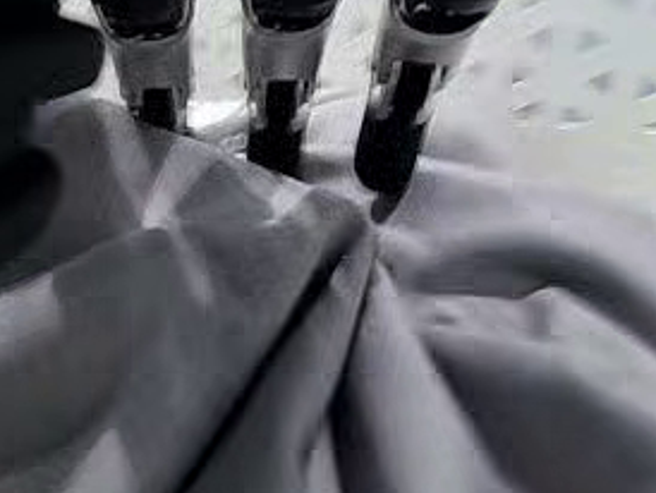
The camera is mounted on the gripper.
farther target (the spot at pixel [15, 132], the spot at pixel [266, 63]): the spot at pixel [266, 63]
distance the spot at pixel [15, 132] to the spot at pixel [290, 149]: 9.6 centimetres
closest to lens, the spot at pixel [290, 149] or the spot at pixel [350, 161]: the spot at pixel [290, 149]
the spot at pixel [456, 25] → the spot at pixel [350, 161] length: 6.6 centimetres
